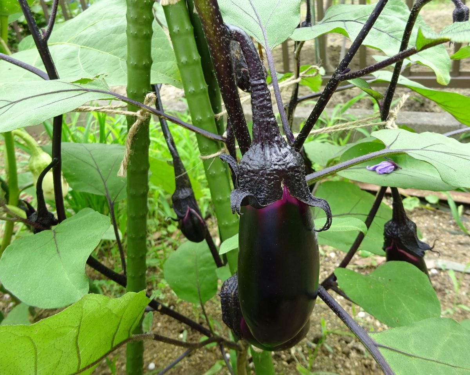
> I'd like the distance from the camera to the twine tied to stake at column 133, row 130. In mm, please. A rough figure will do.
440 millimeters.
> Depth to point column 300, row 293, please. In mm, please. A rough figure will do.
357 millimeters.
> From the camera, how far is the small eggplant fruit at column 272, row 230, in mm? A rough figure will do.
334 millimeters.
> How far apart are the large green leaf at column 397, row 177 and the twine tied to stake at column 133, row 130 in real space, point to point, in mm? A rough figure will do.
231 millimeters.
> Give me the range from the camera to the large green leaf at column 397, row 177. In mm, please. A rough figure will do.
457 millimeters.
